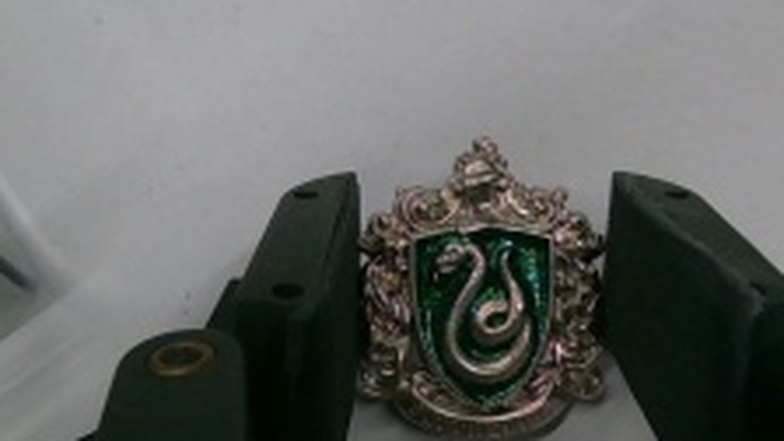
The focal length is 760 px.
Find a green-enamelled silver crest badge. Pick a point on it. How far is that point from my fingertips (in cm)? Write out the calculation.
Where the fingertips would meet: pixel (495, 281), depth ≈ 11.4 cm
Green-enamelled silver crest badge: pixel (477, 250), depth ≈ 9.3 cm
Ahead = object depth − fingertip depth = 9.3 − 11.4 = -2.1 cm
Right of the fingertips ≈ -0.4 cm
Down from the fingertips ≈ -0.5 cm
Straight-line distance = √(ahead² + right² + down²) = √((-2.1)² + (-0.4)² + (-0.5)²) = 2.2 cm
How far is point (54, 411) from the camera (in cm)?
10.6
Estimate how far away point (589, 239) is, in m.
0.096
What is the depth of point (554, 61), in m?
0.130
